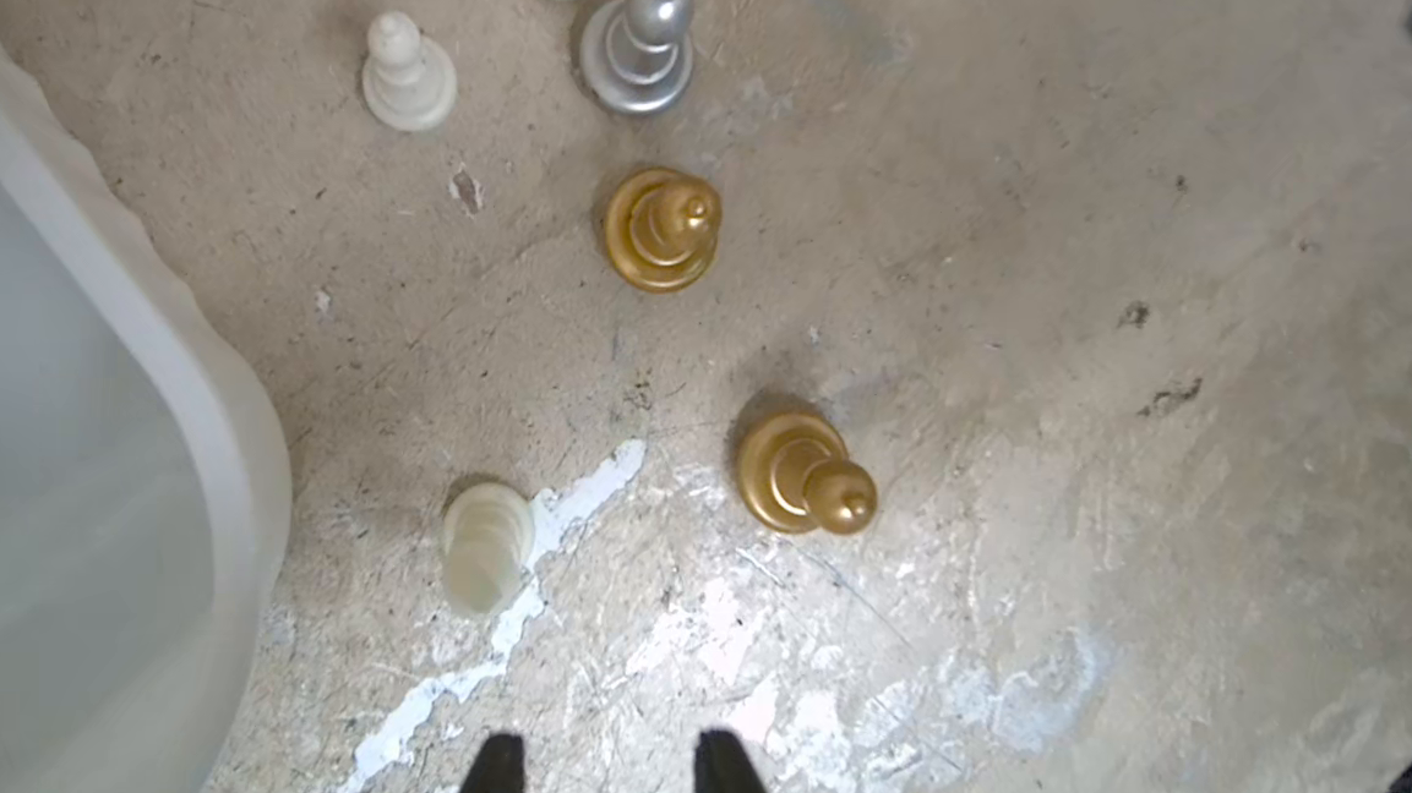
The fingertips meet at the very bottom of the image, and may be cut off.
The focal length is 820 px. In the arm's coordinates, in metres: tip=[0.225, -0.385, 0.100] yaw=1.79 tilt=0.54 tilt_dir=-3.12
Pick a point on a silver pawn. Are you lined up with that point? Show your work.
Silver pawn: at (639, 31)
Going straight down, the gripper lands at: (571, 583)
Offset right in the picture ≈ 0.010 m
Offset up in the picture ≈ 0.103 m
Picture right, in the arm's axes = (cos(yaw), sin(yaw)) = (cos(1.79), sin(1.79)) = (-0.217, 0.976)
Picture up, in the arm's axes = (-sin(yaw), cos(yaw)) = (-0.976, -0.217)
Move = offset right × picture right + offset up × picture up = 0.010 × (-0.217, 0.976) + 0.103 × (-0.976, -0.217) = (-0.103, -0.013) m
New position = tip + move = (0.225, -0.385) + (-0.103, -0.013) = (0.122, -0.398) m
Length of the move = √((-0.103)² + (-0.013)²) = 0.104 m
Lined up (within 0.02 m)? 0.104 ≥ 0.02, so no
